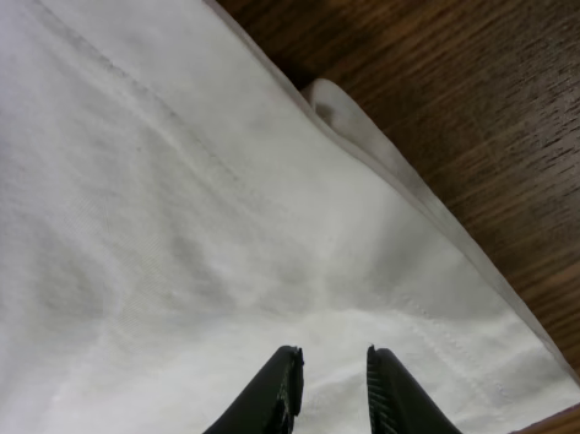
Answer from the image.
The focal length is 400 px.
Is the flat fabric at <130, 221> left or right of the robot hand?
left

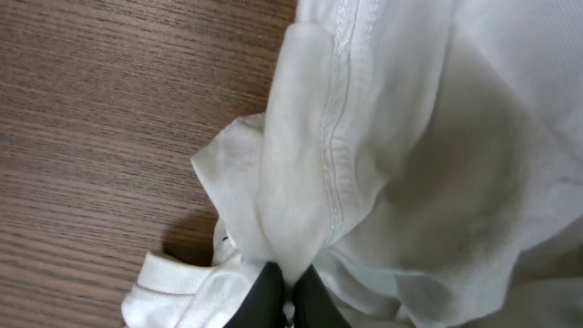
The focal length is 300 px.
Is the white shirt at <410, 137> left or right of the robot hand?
right

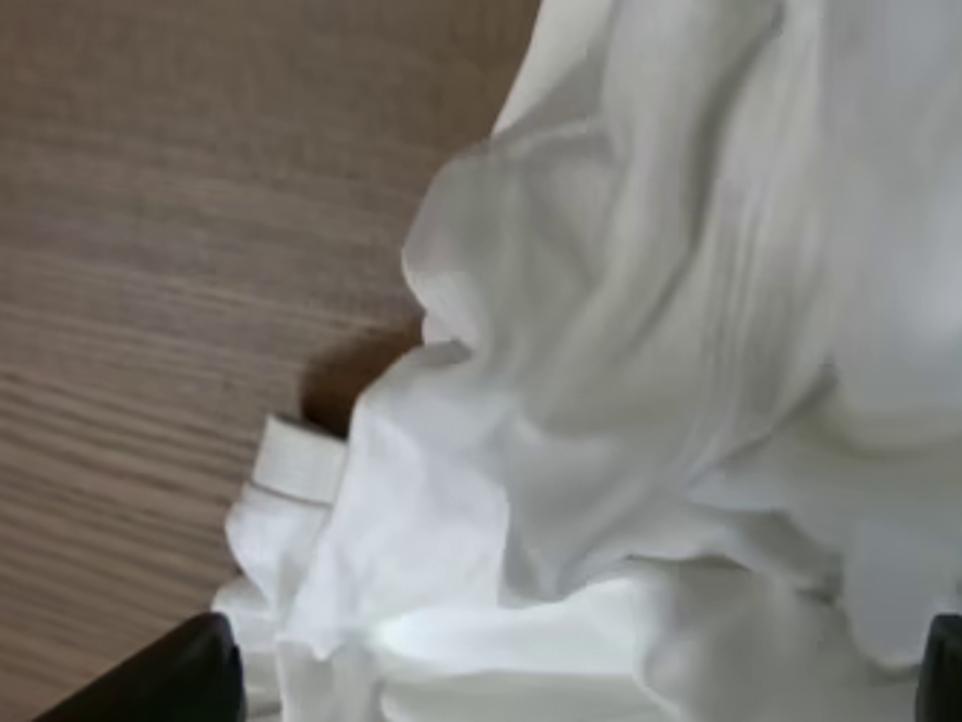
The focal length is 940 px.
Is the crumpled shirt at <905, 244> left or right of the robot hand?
right

